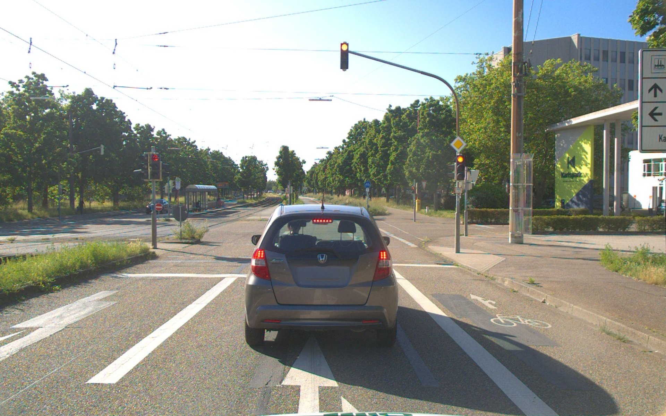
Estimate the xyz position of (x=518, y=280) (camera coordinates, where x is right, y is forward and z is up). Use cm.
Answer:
(357, 1113, -144)

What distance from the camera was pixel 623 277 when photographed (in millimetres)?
11876

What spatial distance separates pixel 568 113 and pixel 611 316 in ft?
158

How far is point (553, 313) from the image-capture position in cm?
843

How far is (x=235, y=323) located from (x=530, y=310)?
14.9 ft

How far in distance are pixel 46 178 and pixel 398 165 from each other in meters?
37.5

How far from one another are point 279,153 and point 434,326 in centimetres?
5051

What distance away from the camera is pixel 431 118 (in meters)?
54.7

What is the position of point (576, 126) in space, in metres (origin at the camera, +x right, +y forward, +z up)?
(21.37, 50.34, 6.67)

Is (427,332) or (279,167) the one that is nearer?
(427,332)

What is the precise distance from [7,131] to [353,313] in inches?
1989

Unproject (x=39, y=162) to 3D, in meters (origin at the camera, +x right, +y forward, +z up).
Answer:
(-28.32, 52.95, 3.78)

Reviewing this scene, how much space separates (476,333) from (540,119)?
4969cm

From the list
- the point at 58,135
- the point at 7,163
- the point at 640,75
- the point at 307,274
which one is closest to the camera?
the point at 307,274

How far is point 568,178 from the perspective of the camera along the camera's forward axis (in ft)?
168

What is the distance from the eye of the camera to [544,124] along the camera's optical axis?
173 feet

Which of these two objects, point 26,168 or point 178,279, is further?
point 26,168

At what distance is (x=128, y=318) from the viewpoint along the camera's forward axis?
7.58 meters

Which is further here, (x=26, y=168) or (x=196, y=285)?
(x=26, y=168)

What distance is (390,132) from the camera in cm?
7720

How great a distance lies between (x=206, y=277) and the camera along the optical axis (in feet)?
39.1

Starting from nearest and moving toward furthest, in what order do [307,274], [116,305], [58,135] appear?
[307,274], [116,305], [58,135]

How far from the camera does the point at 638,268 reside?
1261 centimetres
